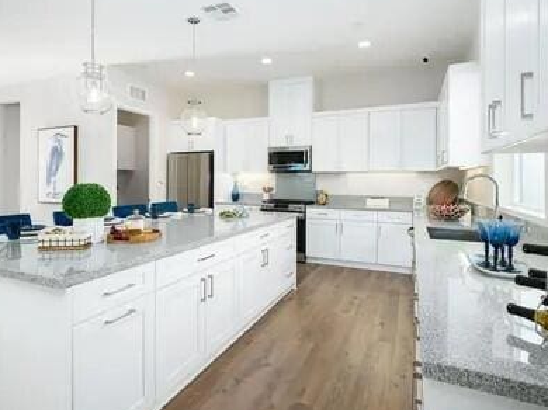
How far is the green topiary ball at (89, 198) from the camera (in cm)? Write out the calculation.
Edges: (61, 201), (111, 201)
Physical span ≈ 28.0 cm
Apparent span = 111 − 61 = 50 px
Focal length ≈ 340 px
Depth = focal length × physical span / apparent span = 340 × 28.0 / 50 = 190.4 cm
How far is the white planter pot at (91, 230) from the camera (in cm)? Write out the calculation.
Edges: (72, 229), (105, 229)
Physical span ≈ 18.8 cm
Apparent span = 105 − 72 = 33 px
Depth = focal length × physical span / apparent span = 340 × 18.8 / 33 = 193.7 cm
